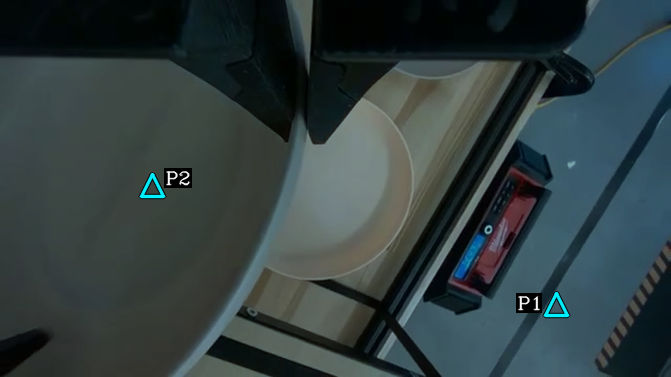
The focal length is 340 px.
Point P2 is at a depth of 142mm.
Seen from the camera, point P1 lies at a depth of 1627mm.
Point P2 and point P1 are 1967mm apart.
